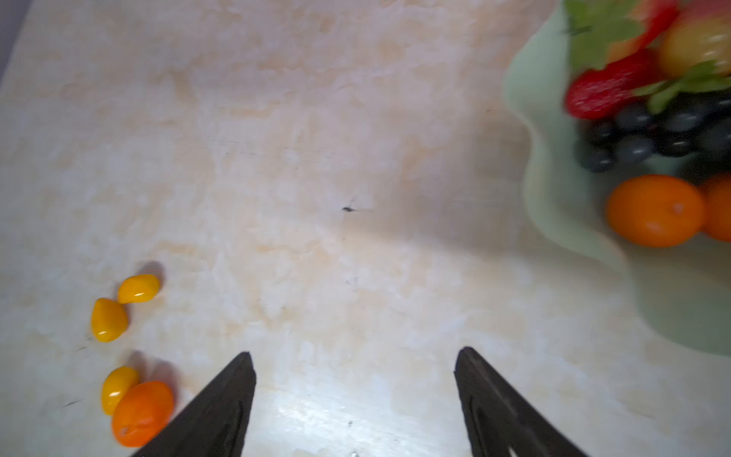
1. gripper left or right of the tangerine near column 656, row 205?
left
2. To move away from the pale green fruit bowl near column 569, row 187, should the gripper go up or down in the image?
down
3. If the gripper stays put, does the green serrated leaf near column 643, row 91 need to shift left to align with it?
yes
4. To move the pale green fruit bowl near column 569, row 187 onto the spot where the green serrated leaf near column 643, row 91 is, which way and how far in camera left/right, up/down and forward/back?
right by 1.7 cm / up by 5.1 cm / back by 3.3 cm
